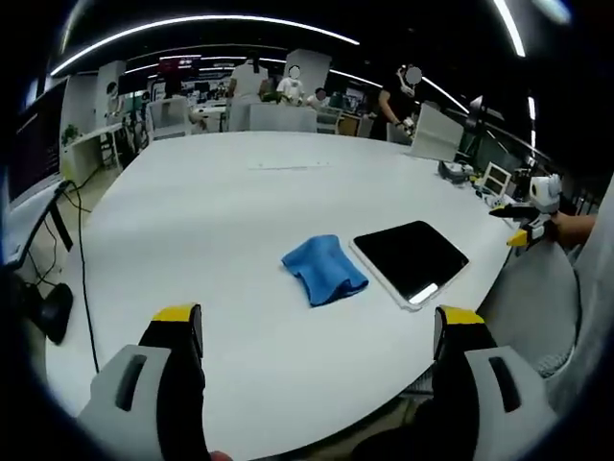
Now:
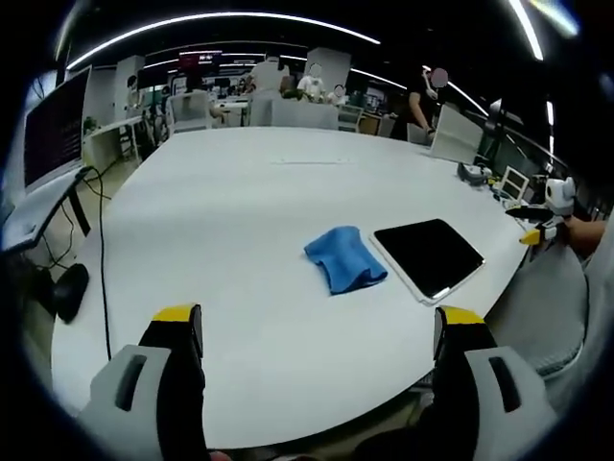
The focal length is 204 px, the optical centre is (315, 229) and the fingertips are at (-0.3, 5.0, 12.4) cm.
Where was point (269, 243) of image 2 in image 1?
[247, 255]
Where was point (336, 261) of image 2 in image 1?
[315, 271]
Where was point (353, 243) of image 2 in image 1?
[332, 252]
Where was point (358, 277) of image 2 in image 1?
[338, 287]
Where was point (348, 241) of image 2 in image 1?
[327, 250]
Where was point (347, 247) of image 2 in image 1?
[326, 256]
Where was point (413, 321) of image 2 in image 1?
[397, 328]
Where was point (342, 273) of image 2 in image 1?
[322, 284]
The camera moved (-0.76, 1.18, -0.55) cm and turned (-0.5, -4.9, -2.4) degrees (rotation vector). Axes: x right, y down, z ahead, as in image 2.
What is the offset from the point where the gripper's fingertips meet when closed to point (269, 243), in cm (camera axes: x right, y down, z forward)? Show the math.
In image 1: (247, 255)
Lens distortion: small
Without the rotation = (247, 255) rotated by (0.5, 4.9, 2.4) degrees = (265, 250)
Shift in y = 250 - 243 = 7 px, too small to triangulate
Depth ≈ 31.5 cm
Right of the camera ≈ -7.3 cm
Down from the camera ≈ 2.3 cm
Offset = (right, down, depth) - fingertips = (-7.3, 2.3, 31.5) - (-0.3, 5.0, 12.4) = (-7.0, -2.7, 19.1) cm
Between the fingers? no
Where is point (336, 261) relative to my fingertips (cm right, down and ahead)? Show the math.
In image 1: (315, 271)
Lens distortion: small
Without the rotation = (315, 271) rotated by (0.5, 4.9, 2.4) degrees = (331, 270)
Shift in y = 270 - 261 = 9 px, too small to triangulate
Depth ≈ 28.3 cm
Right of the camera = (x - centre x) * depth / focal length = (336 - 315) * 28.3 / 204 = 2.9 cm
Down from the camera = (y - centre y) * depth / focal length = (261 - 229) * 28.3 / 204 = 4.4 cm
Offset = (right, down, depth) - fingertips = (2.9, 4.4, 28.3) - (-0.3, 5.0, 12.4) = (3.2, -0.6, 15.9) cm
Between the fingers? no
